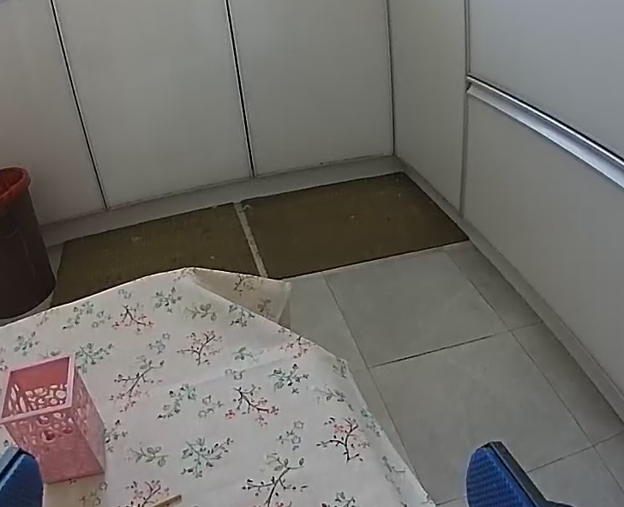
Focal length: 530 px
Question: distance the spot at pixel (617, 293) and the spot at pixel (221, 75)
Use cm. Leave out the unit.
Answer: 99.6

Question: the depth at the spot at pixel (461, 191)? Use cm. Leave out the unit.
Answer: 114.7

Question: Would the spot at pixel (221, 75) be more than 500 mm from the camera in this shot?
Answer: Yes.

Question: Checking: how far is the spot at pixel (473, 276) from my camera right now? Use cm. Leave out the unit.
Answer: 112.0

